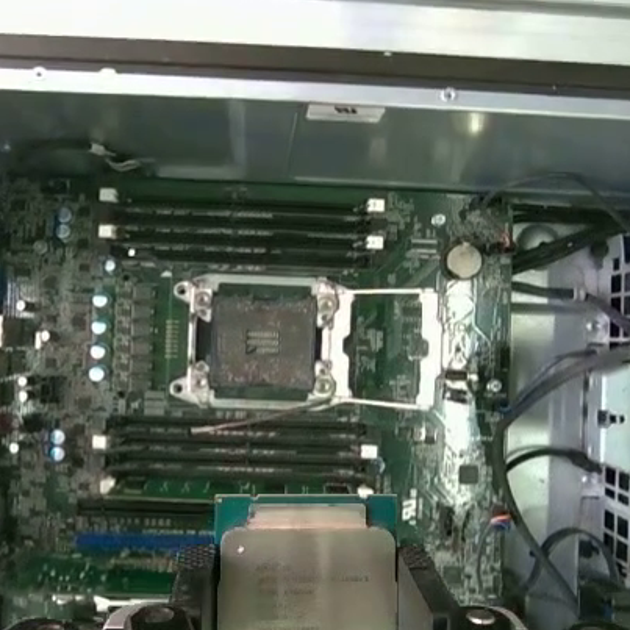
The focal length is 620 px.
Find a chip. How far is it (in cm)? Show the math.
Location: (263, 335)
Edges: (214, 340), (315, 344)
Size in the image = √((315 - 214)² + (344 - 340)²) = 101 px
Physical size ≈ 5.7 cm
Depth = focal length × physical size / size in the image = 620 × 5.7 / 101 = 35.0 cm
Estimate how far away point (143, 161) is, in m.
0.33
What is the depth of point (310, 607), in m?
0.15
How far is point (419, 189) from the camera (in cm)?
36.0
